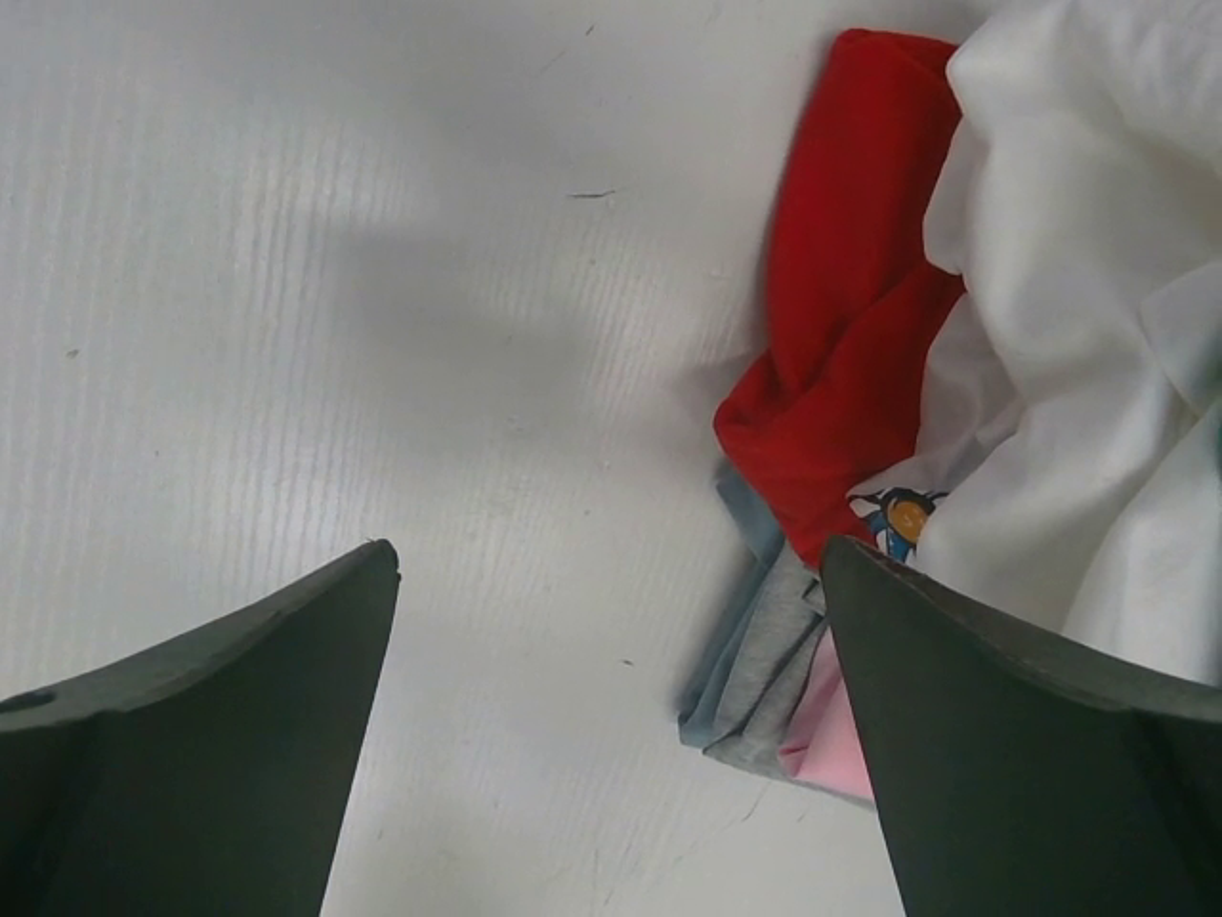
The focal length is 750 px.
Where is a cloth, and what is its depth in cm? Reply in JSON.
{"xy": [825, 411], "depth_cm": 22.9}
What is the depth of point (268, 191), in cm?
21.3
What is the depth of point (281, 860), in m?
0.100
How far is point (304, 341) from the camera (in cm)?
22.9
